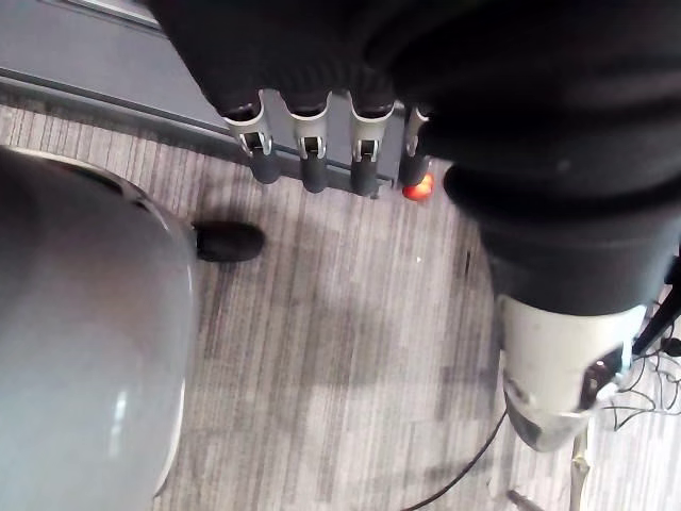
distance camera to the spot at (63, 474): 0.146 m.
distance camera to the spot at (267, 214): 0.581 m.
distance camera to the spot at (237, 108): 0.104 m.
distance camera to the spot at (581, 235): 0.063 m.
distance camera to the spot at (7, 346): 0.124 m.
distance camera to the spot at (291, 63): 0.075 m.
